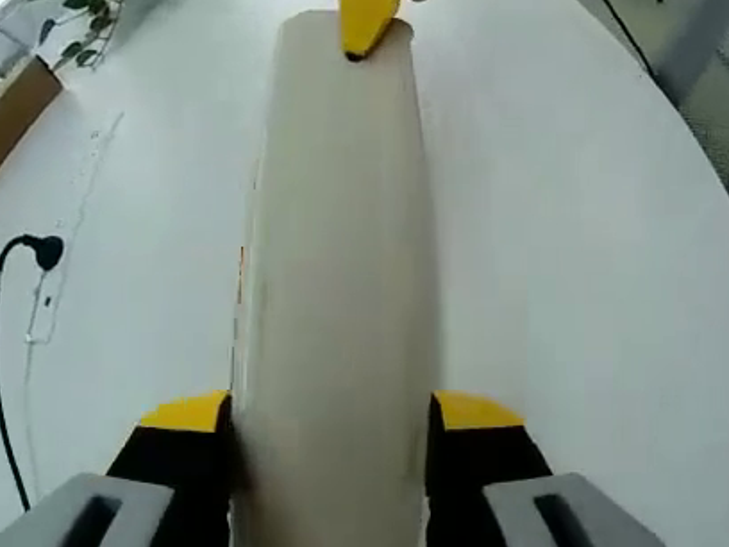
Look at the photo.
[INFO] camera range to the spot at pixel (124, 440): 8.3 inches
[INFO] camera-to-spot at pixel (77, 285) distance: 10.9 inches
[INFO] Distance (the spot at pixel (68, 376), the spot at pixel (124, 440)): 3.5 inches
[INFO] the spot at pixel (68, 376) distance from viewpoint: 9.5 inches
